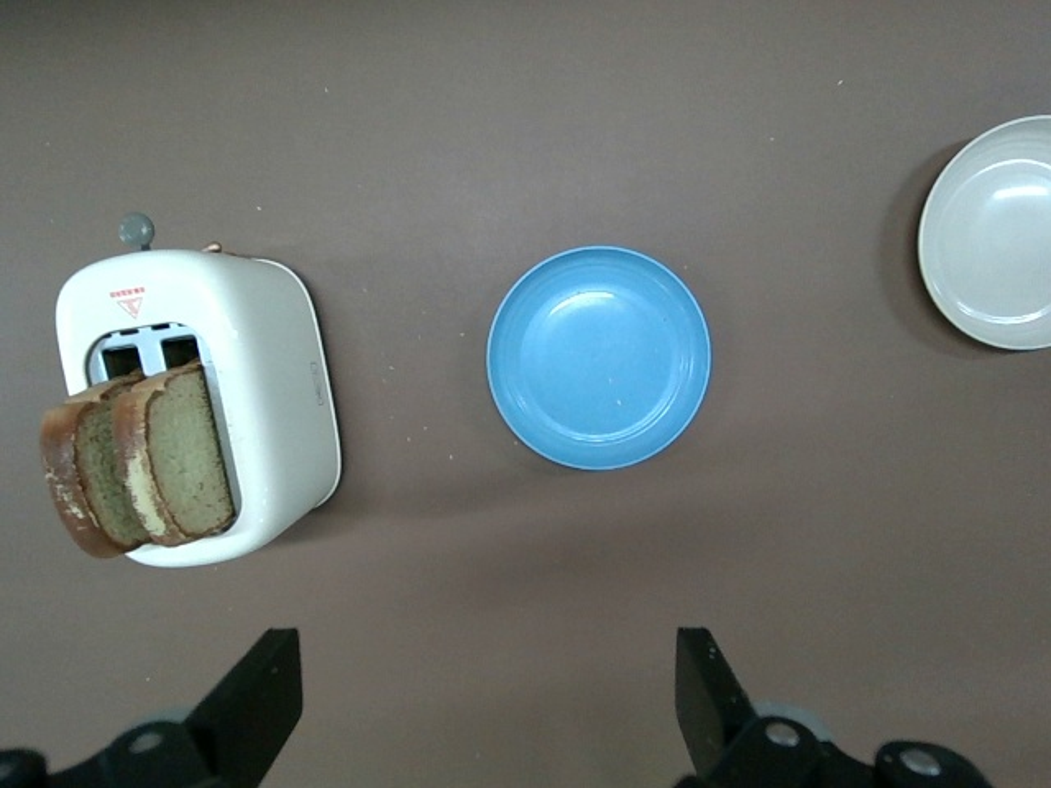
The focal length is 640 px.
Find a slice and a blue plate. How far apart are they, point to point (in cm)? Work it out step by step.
Slice: at (89, 493), depth ≈ 37.0 cm
Blue plate: at (600, 345), depth ≈ 57.7 cm
Gap in the image plane ≈ 33.8 cm
Depth gap = 57.7 - 37.0 = 20.7 cm
Straight-line distance = √(gap in the image plane² + depth gap²) = √(33.8² + 20.7²) = 39.6 cm
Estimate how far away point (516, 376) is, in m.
0.578
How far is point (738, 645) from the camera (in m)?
0.622
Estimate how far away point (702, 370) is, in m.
0.567
